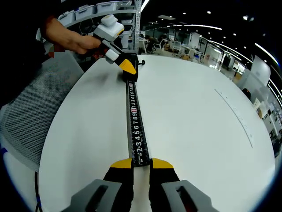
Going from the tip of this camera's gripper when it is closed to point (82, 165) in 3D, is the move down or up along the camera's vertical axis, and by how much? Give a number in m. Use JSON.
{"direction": "down", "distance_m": 0.021}

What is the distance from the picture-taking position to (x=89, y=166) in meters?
0.108

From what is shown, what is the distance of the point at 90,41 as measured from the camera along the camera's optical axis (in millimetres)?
161

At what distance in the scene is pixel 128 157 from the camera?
128 mm

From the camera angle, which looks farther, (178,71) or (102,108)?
(178,71)

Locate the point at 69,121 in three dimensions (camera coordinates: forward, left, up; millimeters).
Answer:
(159, 162, -19)

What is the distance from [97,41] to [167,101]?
0.802 feet

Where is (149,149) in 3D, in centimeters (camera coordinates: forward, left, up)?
(13.9, -1.1, -5.8)

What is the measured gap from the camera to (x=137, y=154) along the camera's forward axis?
113 mm

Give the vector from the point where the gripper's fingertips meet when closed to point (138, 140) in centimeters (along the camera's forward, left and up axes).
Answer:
(0.7, 0.9, 2.1)

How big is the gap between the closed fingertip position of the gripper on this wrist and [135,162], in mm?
24

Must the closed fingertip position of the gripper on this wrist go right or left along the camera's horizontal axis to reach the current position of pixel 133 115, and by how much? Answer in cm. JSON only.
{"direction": "left", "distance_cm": 2.1}

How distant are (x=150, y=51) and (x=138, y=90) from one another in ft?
13.019

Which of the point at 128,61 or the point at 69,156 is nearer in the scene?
the point at 69,156

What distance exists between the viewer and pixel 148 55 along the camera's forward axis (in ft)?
1.825

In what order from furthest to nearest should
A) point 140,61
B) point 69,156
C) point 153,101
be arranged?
point 140,61 > point 153,101 > point 69,156

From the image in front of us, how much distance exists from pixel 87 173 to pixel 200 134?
216 mm

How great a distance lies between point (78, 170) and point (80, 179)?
15mm

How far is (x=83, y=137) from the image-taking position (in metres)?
0.140

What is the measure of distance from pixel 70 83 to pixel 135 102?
0.291 metres

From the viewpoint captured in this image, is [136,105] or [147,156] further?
[136,105]

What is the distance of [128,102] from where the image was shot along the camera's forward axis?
0.198 meters

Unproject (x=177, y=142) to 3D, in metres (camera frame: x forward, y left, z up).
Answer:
(0.149, -0.061, -0.053)

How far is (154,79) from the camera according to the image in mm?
295

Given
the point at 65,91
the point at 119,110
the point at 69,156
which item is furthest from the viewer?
the point at 65,91

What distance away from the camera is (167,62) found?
46.4 cm

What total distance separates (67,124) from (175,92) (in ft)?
0.947
